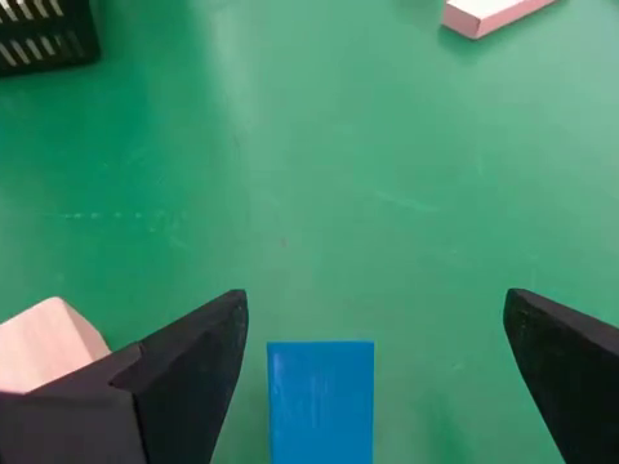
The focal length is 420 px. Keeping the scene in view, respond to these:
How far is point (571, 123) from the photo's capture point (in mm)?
216

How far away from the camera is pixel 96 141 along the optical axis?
202 mm

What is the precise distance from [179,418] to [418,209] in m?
0.132

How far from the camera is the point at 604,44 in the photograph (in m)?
0.268

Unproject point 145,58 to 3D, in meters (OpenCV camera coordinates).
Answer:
(-0.094, -0.100, 0.245)

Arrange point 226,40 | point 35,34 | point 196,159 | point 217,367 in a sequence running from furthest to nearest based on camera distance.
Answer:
point 226,40
point 35,34
point 196,159
point 217,367

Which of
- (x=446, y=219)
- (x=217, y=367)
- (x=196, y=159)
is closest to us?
(x=217, y=367)

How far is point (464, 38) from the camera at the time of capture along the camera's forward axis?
0.267m

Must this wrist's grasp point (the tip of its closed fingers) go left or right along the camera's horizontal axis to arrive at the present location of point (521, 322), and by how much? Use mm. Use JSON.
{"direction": "right", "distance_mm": 32}

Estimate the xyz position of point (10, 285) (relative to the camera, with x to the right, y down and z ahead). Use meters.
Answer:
(-0.106, 0.019, 0.154)

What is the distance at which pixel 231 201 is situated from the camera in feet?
0.585

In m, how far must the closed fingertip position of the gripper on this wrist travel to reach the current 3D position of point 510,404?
0.061

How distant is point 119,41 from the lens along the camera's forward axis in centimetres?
25.5

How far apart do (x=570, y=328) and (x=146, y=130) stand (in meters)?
0.194

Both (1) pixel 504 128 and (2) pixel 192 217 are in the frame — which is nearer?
(2) pixel 192 217

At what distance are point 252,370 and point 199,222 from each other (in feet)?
0.217

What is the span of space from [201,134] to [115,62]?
0.276 ft

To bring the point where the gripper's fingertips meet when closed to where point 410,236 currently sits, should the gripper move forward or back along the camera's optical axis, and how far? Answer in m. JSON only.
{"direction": "forward", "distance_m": 0.060}

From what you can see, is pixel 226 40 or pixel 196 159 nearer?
pixel 196 159

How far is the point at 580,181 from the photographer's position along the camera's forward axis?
189mm

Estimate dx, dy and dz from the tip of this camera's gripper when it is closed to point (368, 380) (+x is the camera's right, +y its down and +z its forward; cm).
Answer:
(-0.2, 2.0, -0.1)

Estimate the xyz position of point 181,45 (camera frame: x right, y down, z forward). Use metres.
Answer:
(-0.076, -0.111, 0.253)

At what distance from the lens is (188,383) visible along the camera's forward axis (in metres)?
0.075

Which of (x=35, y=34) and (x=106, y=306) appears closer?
(x=106, y=306)

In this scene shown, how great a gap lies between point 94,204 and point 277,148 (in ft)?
0.269

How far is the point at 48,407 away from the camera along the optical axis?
4.4 centimetres

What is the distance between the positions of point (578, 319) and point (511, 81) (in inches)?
7.87
